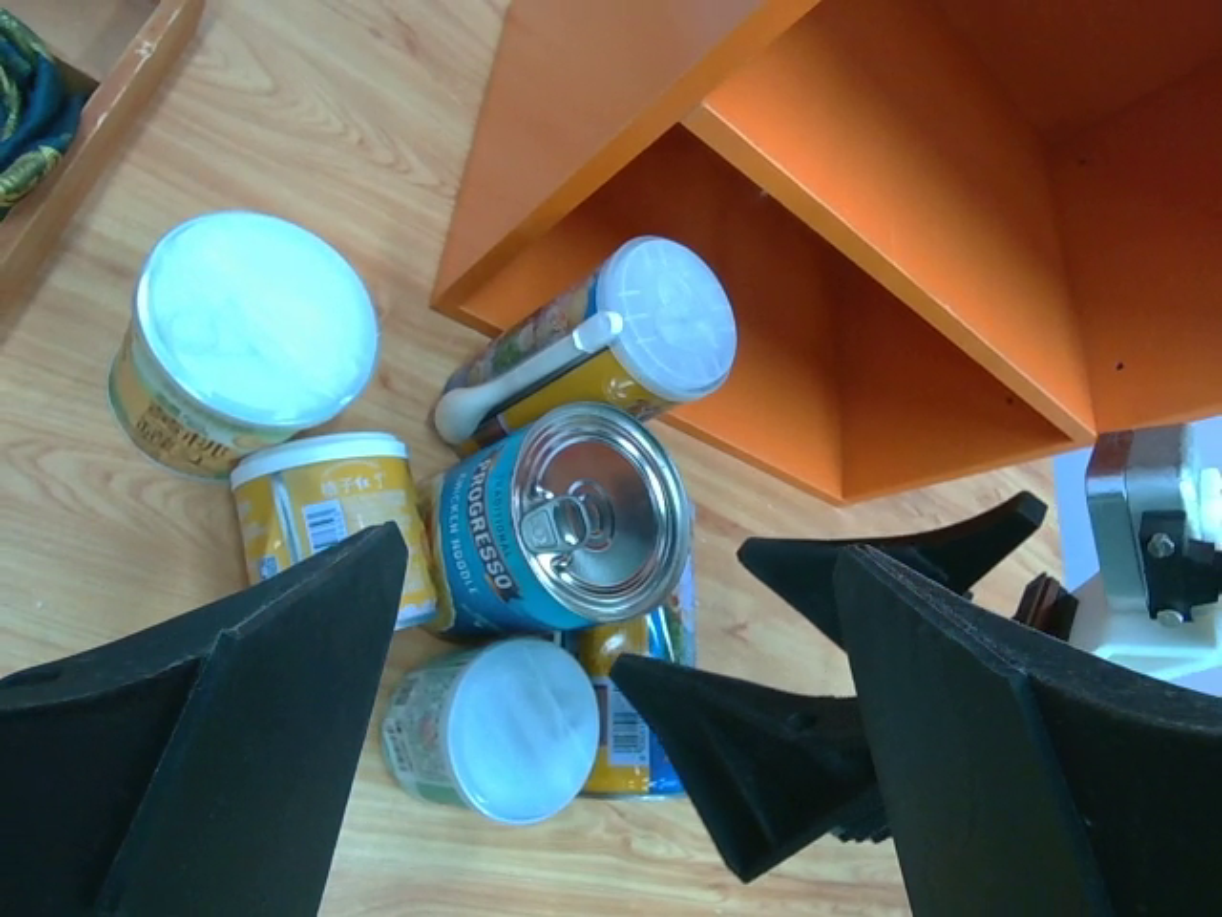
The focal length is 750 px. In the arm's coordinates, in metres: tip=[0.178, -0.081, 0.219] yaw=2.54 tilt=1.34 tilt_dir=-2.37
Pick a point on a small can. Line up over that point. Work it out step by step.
Small can: pixel (558, 530)
Going straight down, the gripper lands at: (289, 659)
Gap right in the image ~ 0.054 m
Gap up in the image ~ 0.041 m
Image right, in the arm's axes = (cos(yaw), sin(yaw)) = (cos(2.54), sin(2.54)) = (-0.824, 0.566)
Image up, in the arm's axes = (-sin(yaw), cos(yaw)) = (-0.566, -0.824)
Move = gap right * image right + gap up * image up = 0.054 * (-0.824, 0.566) + 0.041 * (-0.566, -0.824) = (-0.068, -0.003) m
New position = tip + move = (0.178, -0.081) + (-0.068, -0.003) = (0.110, -0.084) m
Length of the move = sqrt((-0.068)**2 + (-0.003)**2) = 0.068 m
Lined up to begin with (within 0.02 m)? 0.068 >= 0.02, so no
